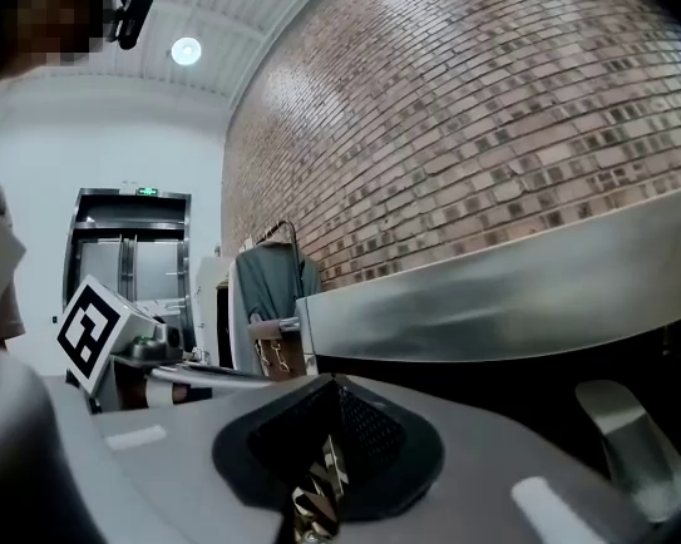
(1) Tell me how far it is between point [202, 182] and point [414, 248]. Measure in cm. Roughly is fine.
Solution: 377 cm
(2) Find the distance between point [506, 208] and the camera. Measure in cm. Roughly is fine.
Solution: Depth: 46 cm.
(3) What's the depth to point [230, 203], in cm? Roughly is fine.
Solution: It's 247 cm away.
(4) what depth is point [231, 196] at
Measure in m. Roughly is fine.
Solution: I'd estimate 2.43 m.
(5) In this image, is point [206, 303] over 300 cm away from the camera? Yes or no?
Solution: No
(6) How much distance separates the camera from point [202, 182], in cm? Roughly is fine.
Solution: 277 cm.
